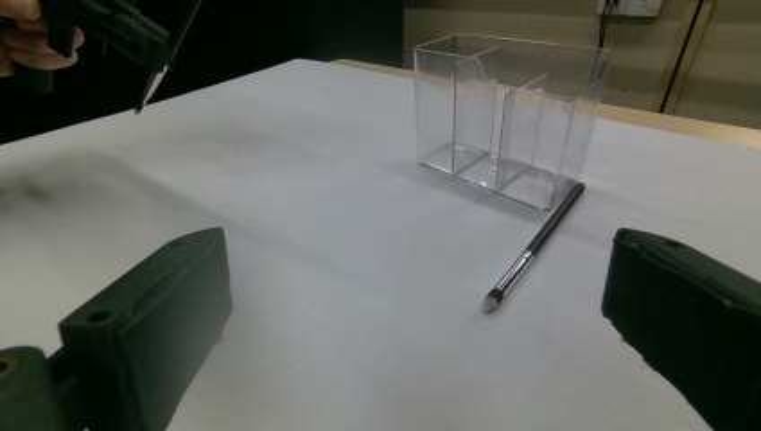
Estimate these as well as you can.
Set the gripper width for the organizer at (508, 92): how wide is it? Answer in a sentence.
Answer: The organizer at (508, 92) is approximately 130 mm in width.
